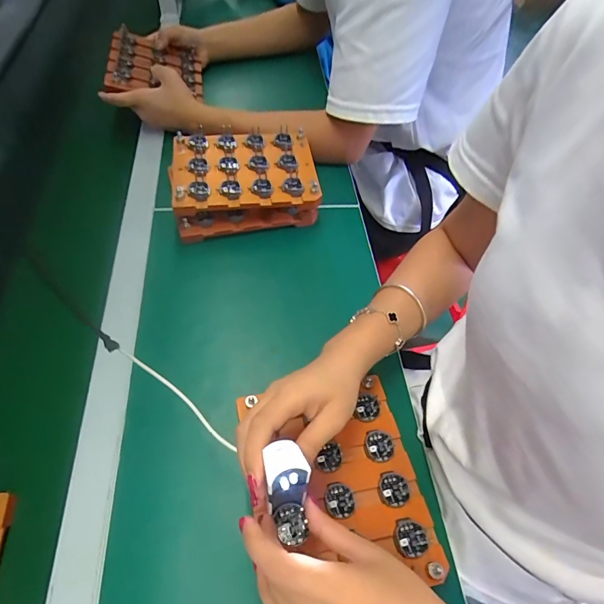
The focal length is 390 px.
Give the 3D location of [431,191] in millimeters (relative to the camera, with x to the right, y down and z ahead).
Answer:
(231, -193, 765)

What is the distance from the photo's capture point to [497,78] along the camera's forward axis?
0.679 m

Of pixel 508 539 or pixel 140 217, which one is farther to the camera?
pixel 140 217

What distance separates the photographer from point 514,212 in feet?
0.826

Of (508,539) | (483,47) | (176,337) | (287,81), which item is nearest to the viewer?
(508,539)

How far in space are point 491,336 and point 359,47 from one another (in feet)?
1.345

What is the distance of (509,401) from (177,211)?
416 mm

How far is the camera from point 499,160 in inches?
11.94

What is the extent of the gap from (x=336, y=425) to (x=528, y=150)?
0.211 m

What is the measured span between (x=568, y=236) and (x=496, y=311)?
55 mm

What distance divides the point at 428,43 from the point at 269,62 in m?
0.492

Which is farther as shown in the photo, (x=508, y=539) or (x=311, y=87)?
(x=311, y=87)

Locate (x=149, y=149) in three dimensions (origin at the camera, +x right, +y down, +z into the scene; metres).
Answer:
(-0.261, -0.253, 0.683)

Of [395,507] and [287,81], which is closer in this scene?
[395,507]

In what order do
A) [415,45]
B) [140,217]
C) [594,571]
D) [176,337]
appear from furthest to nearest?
1. [140,217]
2. [415,45]
3. [176,337]
4. [594,571]

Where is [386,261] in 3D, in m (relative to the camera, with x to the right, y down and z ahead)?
(0.176, -0.077, 0.872)

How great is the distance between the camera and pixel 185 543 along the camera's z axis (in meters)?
0.327

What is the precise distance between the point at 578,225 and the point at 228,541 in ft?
1.116

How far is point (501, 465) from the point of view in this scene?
26.5 cm

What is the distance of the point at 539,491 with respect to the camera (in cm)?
23.0

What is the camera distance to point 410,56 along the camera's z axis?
512mm

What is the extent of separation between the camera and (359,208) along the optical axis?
1.971 feet

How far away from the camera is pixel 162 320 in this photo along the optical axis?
17.24 inches
